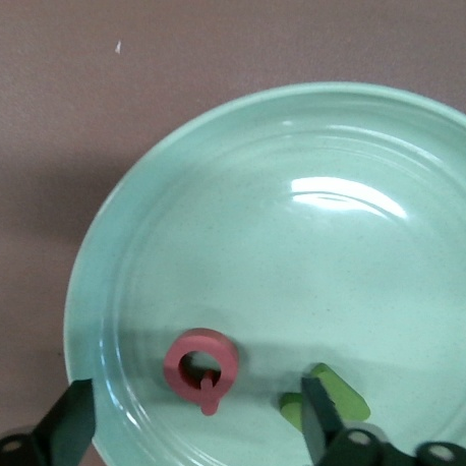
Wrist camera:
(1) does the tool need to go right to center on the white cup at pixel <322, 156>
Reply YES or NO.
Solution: I can't tell, because I don't see any white cup.
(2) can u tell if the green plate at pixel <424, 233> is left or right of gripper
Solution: right
